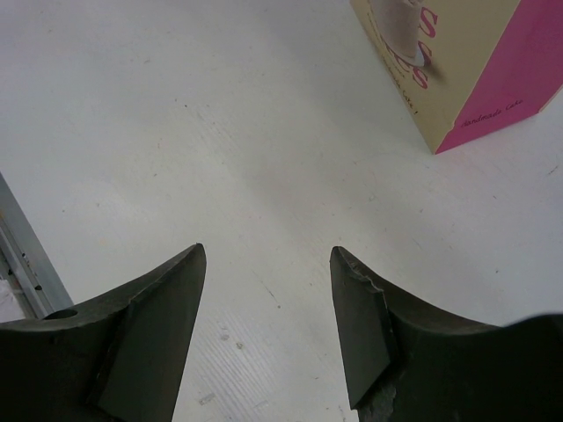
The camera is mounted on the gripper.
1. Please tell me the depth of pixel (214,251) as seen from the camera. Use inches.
Approximately 12.9 in
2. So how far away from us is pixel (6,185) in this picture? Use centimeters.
Approximately 37.1 cm
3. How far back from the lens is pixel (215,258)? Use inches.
Approximately 12.8 in
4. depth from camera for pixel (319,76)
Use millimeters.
Approximately 369 mm
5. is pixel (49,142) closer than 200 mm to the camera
Nope
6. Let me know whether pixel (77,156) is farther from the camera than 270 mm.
Yep
